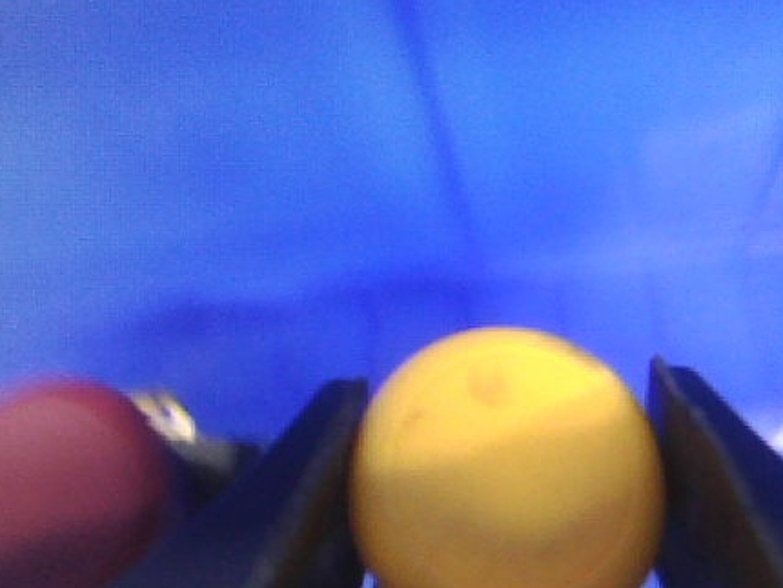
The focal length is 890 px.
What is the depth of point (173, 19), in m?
0.127
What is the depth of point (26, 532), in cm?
11.9
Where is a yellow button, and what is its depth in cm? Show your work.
Location: (507, 472)
Edge pixels: (350, 490), (661, 490)
Apparent size = 661 - 350 = 311 px
Physical size: about 3.4 cm
Depth = focal length * physical size / apparent size = 890 * 3.4 / 311 = 9.7 cm
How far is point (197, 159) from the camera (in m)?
0.160
